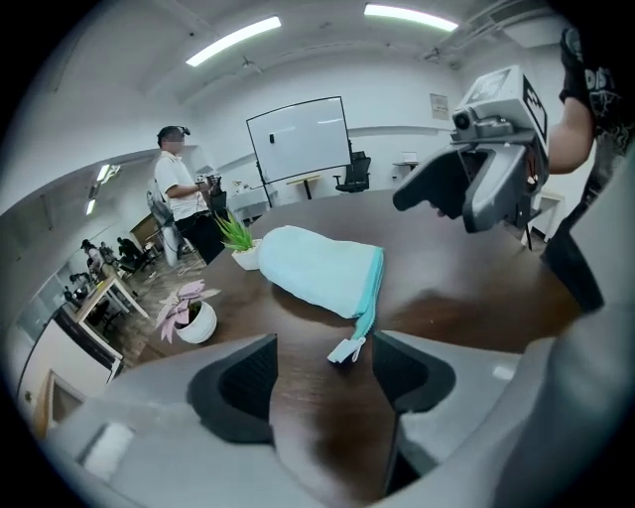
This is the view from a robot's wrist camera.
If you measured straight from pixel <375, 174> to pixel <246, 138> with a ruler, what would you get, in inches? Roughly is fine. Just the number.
104
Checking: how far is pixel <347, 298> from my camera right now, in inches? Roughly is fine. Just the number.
7
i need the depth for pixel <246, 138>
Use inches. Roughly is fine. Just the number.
87
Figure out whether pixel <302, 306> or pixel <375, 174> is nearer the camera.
pixel <302, 306>
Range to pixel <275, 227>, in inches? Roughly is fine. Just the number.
19
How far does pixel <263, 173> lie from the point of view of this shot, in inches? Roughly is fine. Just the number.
69
